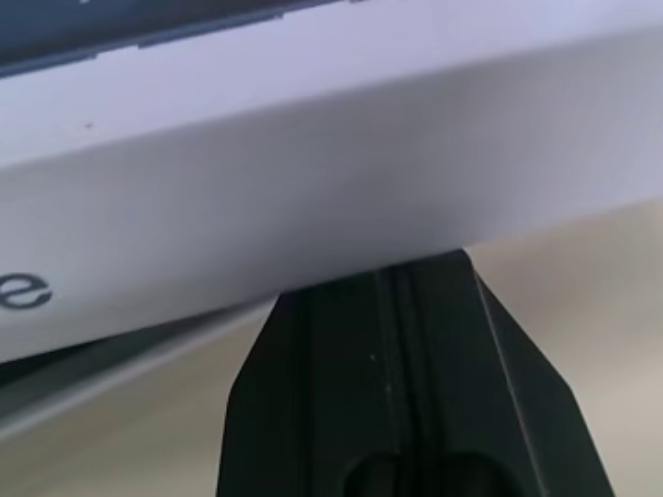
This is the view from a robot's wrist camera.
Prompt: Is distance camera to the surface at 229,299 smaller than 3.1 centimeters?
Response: no

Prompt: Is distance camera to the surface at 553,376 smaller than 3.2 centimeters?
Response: no

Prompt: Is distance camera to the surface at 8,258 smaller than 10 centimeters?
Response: yes

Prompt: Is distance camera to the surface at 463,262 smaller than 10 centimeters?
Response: yes

